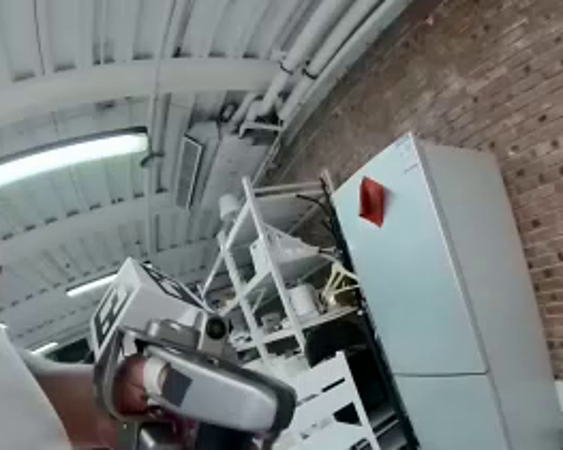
Which is the closer of the two, the spot at (437,318) or the spot at (305,144)?
spot at (437,318)
Is the spot at (292,168) or the spot at (478,91) the nearer one?
spot at (478,91)
How far does the spot at (416,335) lie from the point of view of this shot (cm)? Round it. Digits only.
111
